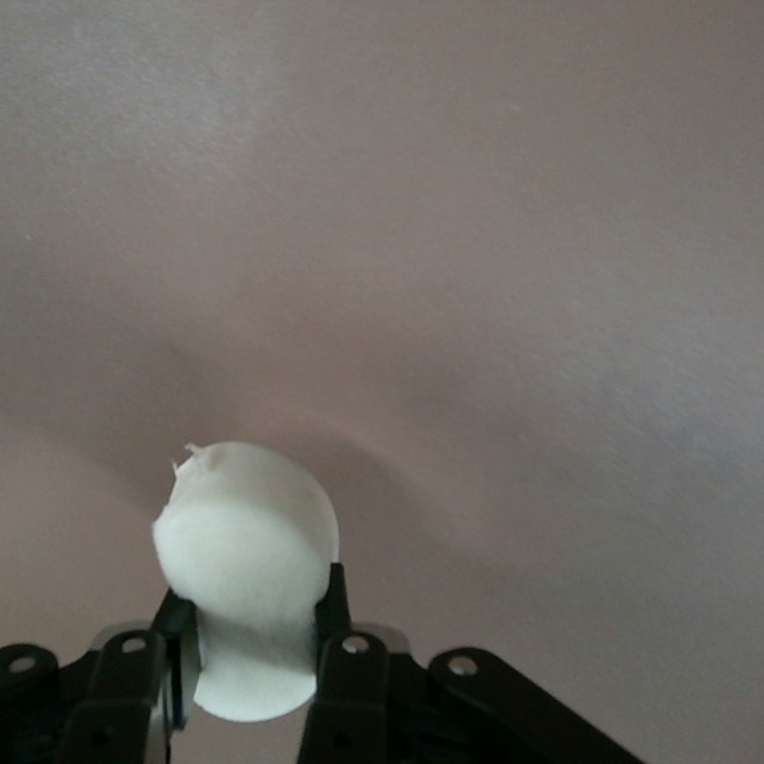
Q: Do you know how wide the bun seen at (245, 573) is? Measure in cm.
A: About 3.6 cm.
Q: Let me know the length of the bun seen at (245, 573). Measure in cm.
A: About 6.4 cm.
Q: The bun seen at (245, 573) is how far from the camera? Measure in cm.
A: About 13.3 cm.
